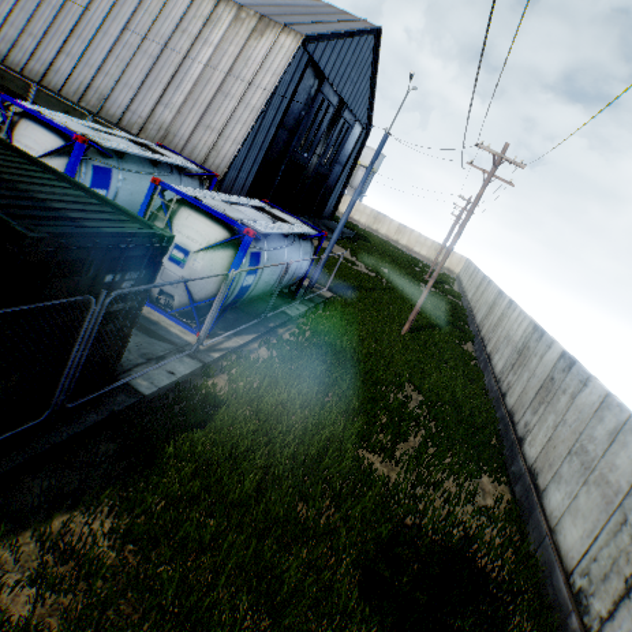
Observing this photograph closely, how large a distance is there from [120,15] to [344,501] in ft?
99.2

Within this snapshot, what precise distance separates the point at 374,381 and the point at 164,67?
2275 cm

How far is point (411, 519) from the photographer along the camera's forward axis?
8.75 m

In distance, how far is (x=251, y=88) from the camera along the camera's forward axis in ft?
79.3

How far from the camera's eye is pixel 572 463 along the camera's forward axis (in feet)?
30.8

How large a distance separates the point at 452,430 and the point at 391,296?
47.4 feet

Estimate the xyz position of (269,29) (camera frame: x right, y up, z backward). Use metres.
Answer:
(-2.66, 16.58, -24.06)

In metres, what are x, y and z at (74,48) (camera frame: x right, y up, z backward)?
(-14.40, 16.13, -26.23)

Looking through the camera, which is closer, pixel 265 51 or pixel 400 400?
pixel 400 400

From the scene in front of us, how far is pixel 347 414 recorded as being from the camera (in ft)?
37.0

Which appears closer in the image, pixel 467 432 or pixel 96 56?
pixel 467 432

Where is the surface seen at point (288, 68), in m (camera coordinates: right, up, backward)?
(-1.58, 14.65, -24.76)

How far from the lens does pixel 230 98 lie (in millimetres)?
24399

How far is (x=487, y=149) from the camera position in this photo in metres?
17.8

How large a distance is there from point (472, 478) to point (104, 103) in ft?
90.1

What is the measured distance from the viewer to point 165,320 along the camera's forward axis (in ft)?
37.5

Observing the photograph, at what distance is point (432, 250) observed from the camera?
66.7 meters

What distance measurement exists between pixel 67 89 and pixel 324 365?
2479cm

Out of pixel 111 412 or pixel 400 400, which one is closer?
pixel 111 412

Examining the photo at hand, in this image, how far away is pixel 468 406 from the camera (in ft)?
49.6

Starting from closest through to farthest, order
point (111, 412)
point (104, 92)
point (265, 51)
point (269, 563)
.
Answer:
point (269, 563), point (111, 412), point (265, 51), point (104, 92)

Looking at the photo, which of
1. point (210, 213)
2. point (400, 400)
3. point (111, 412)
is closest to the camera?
point (111, 412)

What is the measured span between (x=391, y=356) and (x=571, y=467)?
7.87m
